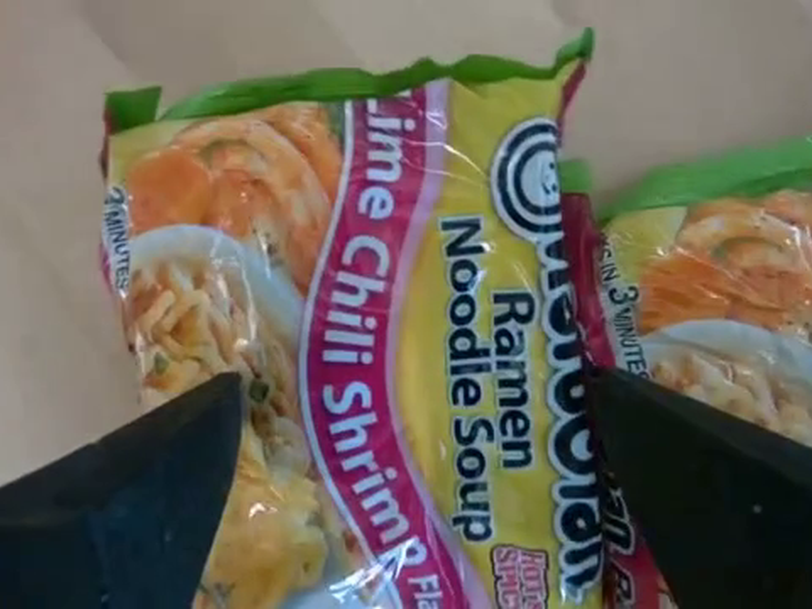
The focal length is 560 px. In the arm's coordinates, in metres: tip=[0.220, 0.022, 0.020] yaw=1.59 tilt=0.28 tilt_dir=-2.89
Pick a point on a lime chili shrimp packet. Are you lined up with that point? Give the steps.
Lime chili shrimp packet: pixel (340, 322)
Spot straight below the gripper: (426, 397)
Gap right in the picture: about -0.017 m
Gap up in the picture: about 0.015 m
Picture right, in the arm's axes = (cos(yaw), sin(yaw)) = (cos(1.59), sin(1.59)) = (-0.019, 1.000)
Picture up, in the arm's axes = (-sin(yaw), cos(yaw)) = (-1.000, -0.019)
Move = gap right * picture right + gap up * picture up = -0.017 * (-0.019, 1.000) + 0.015 * (-1.000, -0.019) = (-0.015, -0.017) m
Goal = tip + move = (0.220, 0.022) + (-0.015, -0.017) = (0.205, 0.005) m
Length of the move = sqrt((-0.015)^2 + (-0.017)^2) = 0.023 m
Lined up (within 0.02 m)? 0.023 >= 0.02, so no
